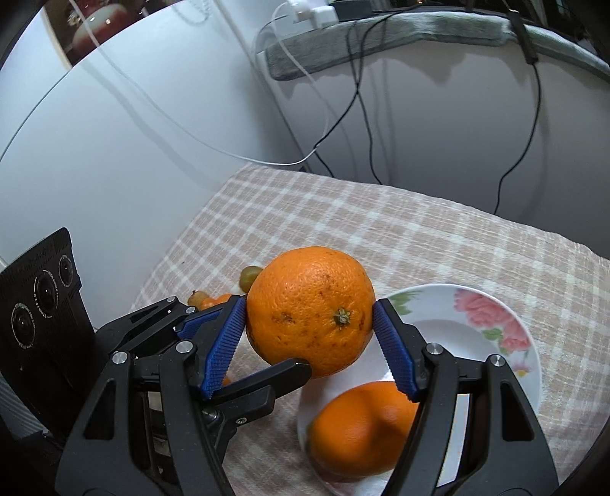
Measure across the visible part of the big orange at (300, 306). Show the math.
Real size ≈ 6.4 cm
Endpoints: (249, 290), (371, 328)
Size in the image = √((371 - 249)² + (328 - 290)²) = 128 px
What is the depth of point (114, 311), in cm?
32.7
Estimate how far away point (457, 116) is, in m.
0.260
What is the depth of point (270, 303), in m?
0.103
